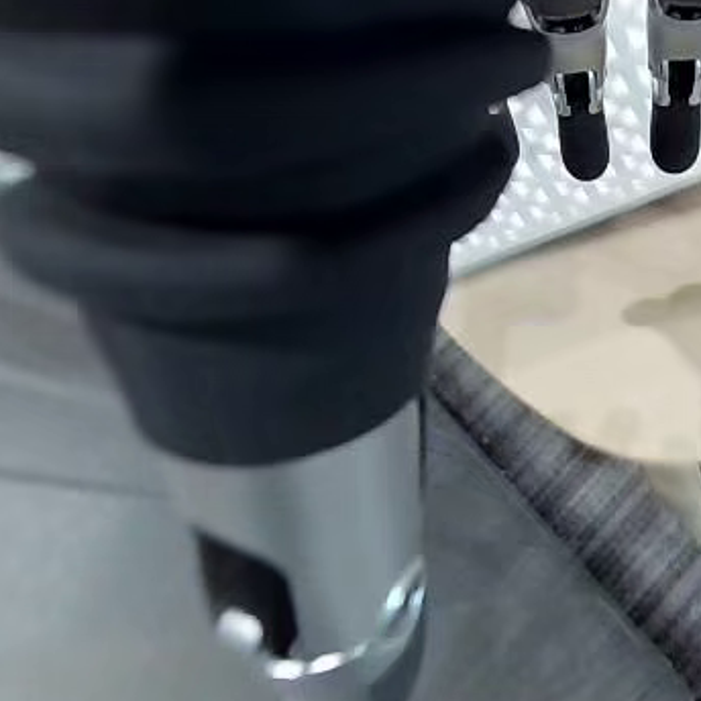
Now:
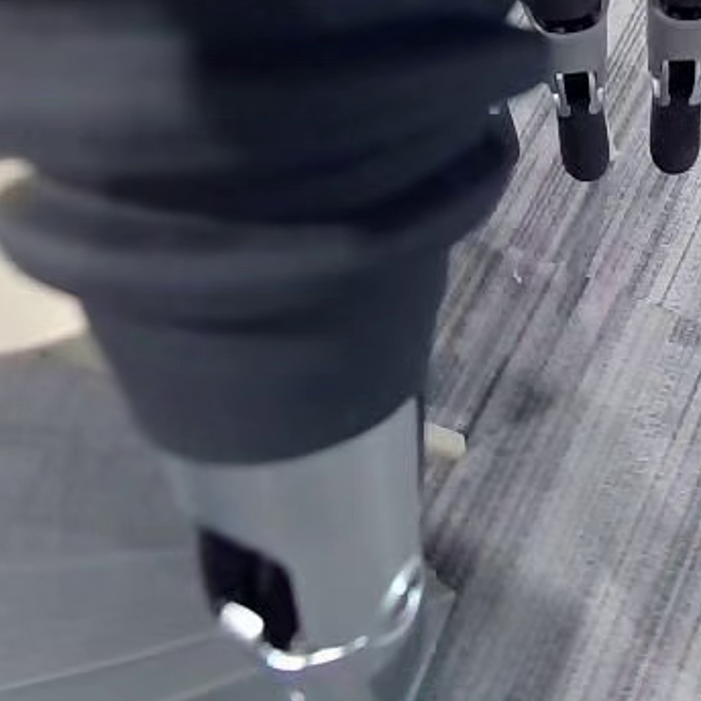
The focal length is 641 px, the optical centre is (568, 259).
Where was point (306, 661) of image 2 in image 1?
on the gripper
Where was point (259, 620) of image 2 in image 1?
on the gripper
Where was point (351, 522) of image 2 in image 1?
on the gripper
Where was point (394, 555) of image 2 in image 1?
on the gripper
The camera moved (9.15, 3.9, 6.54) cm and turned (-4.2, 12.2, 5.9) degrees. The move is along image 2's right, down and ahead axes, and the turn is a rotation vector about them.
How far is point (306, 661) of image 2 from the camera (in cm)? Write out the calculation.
In image 1: it moves with the camera, so can't triangulate
Estimated depth ≈ 8.2 cm
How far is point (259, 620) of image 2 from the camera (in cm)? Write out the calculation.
In image 1: it moves with the camera, so can't triangulate
Estimated depth ≈ 7.8 cm
